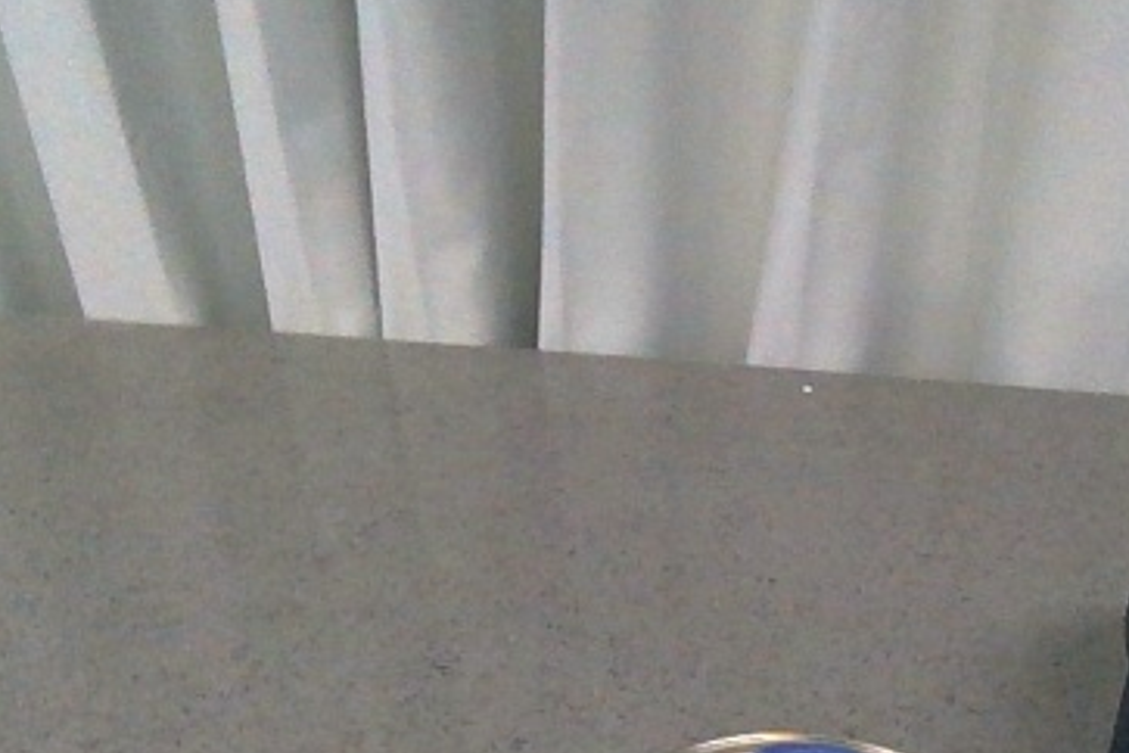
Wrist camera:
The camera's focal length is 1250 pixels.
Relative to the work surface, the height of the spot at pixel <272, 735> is 0 millimeters.
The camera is 310 millimeters above the work surface.
